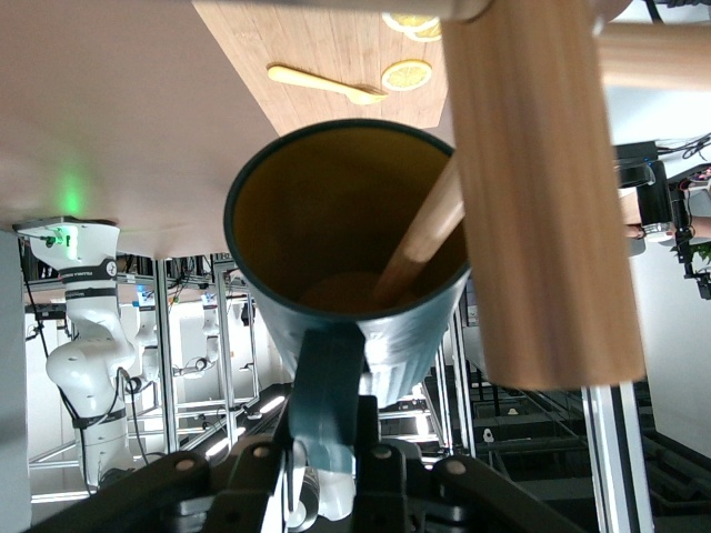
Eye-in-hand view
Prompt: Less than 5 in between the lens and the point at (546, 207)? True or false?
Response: true

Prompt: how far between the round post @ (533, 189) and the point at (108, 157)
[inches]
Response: 29.7

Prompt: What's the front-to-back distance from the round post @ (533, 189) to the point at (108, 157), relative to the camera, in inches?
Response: 23.9

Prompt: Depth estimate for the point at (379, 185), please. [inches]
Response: 6.2

